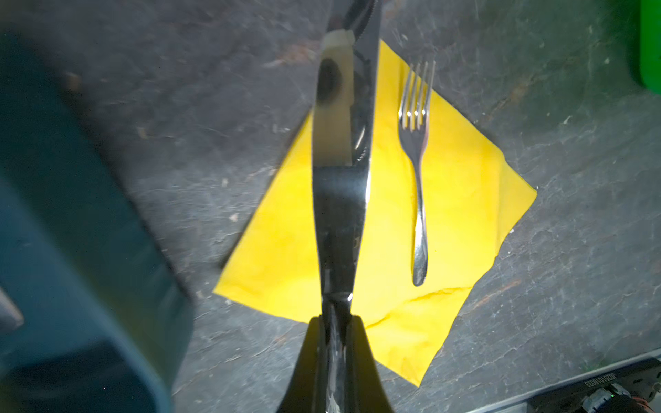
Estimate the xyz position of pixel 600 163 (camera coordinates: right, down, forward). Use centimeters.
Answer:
(24.1, -3.1, 20.8)

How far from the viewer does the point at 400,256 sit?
0.196 meters

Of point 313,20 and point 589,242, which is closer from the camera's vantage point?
point 313,20

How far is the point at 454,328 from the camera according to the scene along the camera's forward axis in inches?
9.21

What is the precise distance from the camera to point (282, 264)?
179 mm

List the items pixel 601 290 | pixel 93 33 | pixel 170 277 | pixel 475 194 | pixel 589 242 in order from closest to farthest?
pixel 93 33
pixel 170 277
pixel 475 194
pixel 589 242
pixel 601 290

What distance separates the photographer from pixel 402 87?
0.159 m

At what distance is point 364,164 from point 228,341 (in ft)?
0.645

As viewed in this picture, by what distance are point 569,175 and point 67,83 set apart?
1.213ft

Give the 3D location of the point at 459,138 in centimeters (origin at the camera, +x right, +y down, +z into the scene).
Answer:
(9.6, -4.4, 17.6)

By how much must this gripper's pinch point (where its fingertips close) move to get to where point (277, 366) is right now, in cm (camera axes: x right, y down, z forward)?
(-5.0, 9.0, 11.5)

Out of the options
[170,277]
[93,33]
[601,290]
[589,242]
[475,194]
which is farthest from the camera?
[601,290]

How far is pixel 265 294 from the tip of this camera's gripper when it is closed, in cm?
10.5

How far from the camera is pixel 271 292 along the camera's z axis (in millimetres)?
183

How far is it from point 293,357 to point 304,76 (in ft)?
0.712

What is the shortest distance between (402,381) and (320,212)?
249mm

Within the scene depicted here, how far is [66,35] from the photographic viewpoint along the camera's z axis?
0.124 metres

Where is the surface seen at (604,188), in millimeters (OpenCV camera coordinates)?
(255, -10, 216)

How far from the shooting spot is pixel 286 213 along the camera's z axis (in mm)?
170

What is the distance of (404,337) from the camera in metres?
0.223

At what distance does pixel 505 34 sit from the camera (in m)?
0.163

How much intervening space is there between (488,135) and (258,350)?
254mm

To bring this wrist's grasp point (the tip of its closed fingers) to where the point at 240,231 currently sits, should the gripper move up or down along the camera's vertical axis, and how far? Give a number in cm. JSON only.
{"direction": "up", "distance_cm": 3.0}

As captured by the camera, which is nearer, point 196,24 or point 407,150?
point 196,24

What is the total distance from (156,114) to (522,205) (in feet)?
0.944

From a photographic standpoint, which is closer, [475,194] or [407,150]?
[407,150]

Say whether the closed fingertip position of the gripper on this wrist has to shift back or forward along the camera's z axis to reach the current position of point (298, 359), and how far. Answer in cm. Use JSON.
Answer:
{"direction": "back", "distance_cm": 2.4}
